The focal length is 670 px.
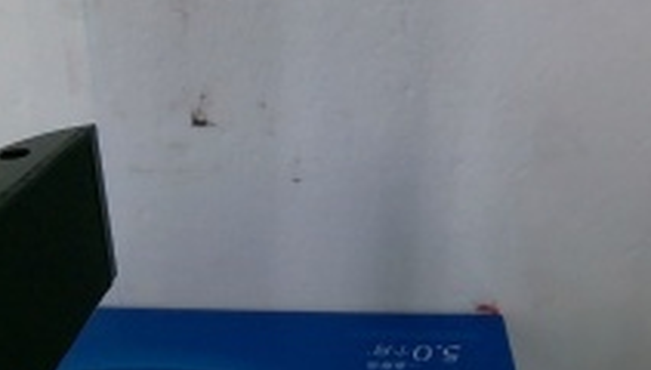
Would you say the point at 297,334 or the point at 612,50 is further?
the point at 297,334

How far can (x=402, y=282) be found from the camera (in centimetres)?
27.4

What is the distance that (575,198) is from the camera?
0.253 meters

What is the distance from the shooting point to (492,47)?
0.777ft

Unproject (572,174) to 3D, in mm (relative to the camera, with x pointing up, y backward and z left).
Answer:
(4, -250, -94)

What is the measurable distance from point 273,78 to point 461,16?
73 millimetres

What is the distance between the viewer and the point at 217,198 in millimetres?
270

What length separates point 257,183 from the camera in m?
0.266

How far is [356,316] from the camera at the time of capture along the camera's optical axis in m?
0.277

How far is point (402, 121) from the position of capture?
0.250 metres

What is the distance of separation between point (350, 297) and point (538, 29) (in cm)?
12.9

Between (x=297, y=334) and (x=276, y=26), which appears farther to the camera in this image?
(x=297, y=334)

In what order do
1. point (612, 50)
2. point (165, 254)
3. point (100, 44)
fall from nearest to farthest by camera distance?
point (612, 50)
point (100, 44)
point (165, 254)

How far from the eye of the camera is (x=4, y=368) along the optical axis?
7.7 centimetres

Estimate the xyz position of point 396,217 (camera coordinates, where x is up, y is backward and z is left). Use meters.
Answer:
(-0.012, -0.264, -0.028)

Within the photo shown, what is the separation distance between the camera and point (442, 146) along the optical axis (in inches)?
9.92

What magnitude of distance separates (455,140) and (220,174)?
92 mm

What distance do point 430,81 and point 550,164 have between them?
56 mm

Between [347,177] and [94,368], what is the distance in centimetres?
11.5

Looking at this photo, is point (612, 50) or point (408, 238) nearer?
point (612, 50)

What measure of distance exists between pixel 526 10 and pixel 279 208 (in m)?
0.120

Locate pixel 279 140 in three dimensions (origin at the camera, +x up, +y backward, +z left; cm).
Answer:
(1.7, -25.8, 1.7)

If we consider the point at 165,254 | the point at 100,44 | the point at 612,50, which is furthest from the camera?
the point at 165,254
